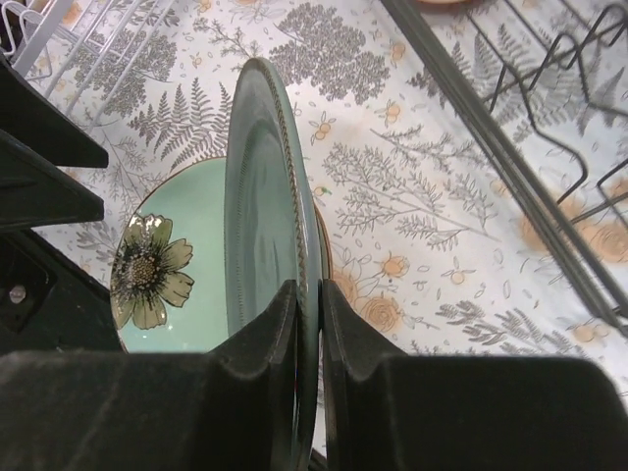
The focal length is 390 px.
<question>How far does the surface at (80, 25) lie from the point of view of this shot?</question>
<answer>About 17.8 inches</answer>
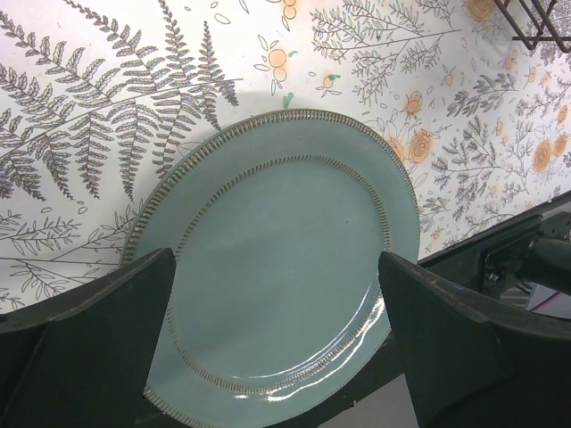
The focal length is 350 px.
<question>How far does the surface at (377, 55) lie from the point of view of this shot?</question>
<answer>About 10.3 inches</answer>
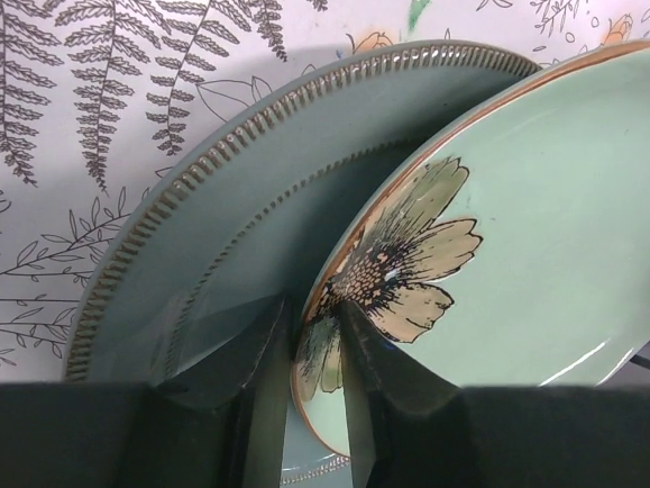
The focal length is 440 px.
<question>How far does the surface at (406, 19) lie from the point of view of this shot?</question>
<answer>About 6.0 inches</answer>
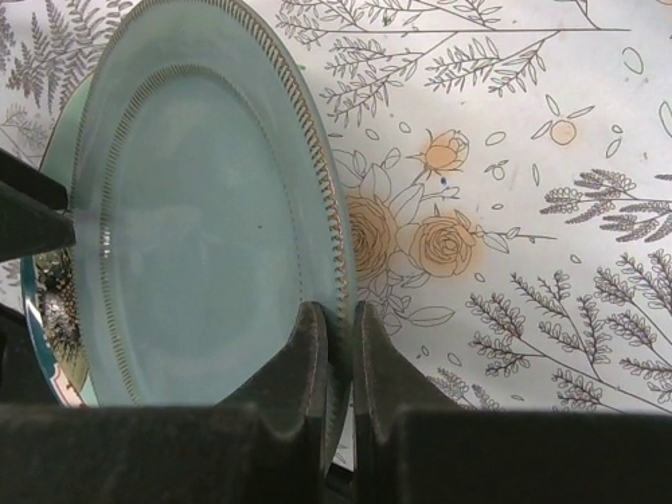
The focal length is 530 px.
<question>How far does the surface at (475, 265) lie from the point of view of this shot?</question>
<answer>About 8.5 inches</answer>
